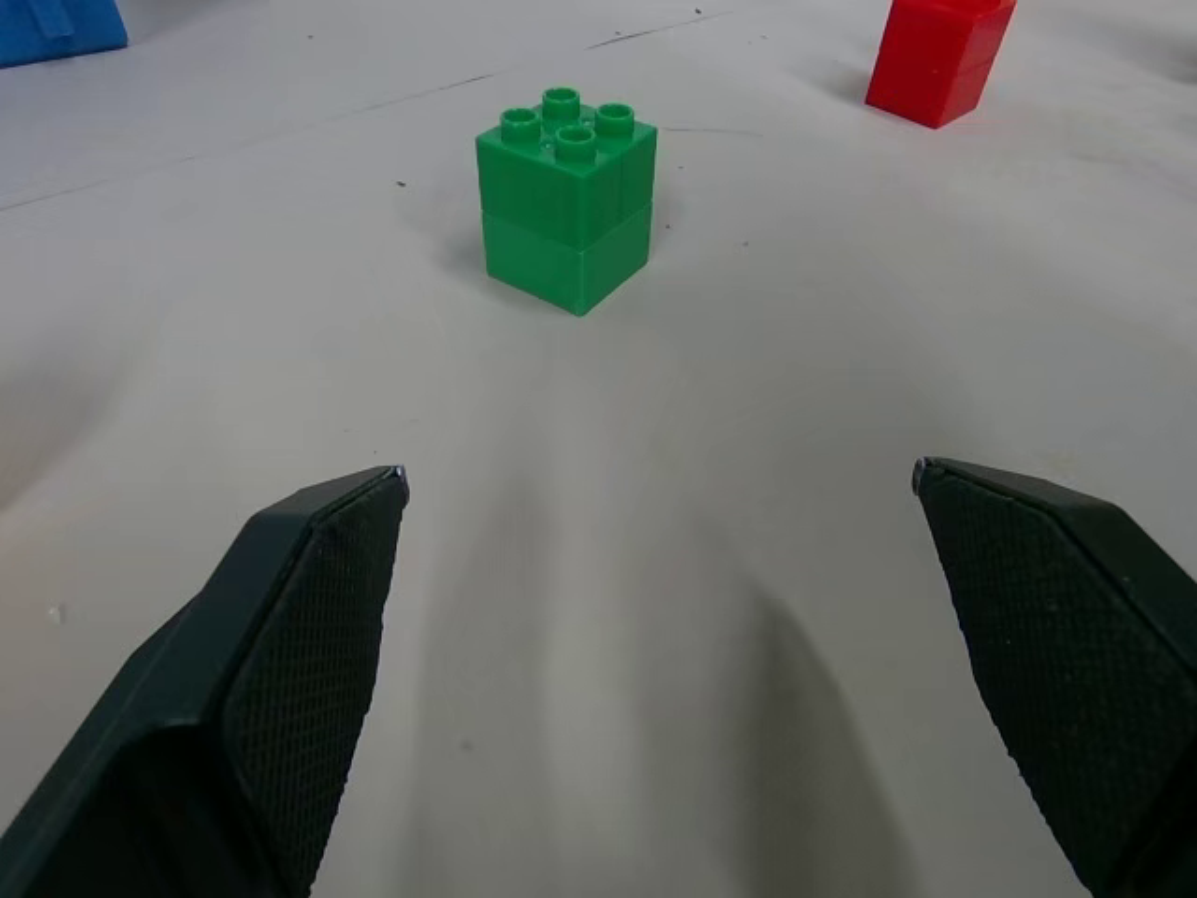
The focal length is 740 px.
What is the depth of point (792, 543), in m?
0.135
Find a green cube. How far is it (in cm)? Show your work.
Location: (567, 204)
Edge pixels: (556, 306), (570, 88)
Size in pixels = √((570 - 556)² + (306 - 88)²) = 218 px
Physical size ≈ 5.1 cm
Depth = focal length · physical size / size in pixels = 740 · 5.1 / 218 = 17.3 cm
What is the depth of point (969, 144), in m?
0.258
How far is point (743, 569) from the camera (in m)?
0.131
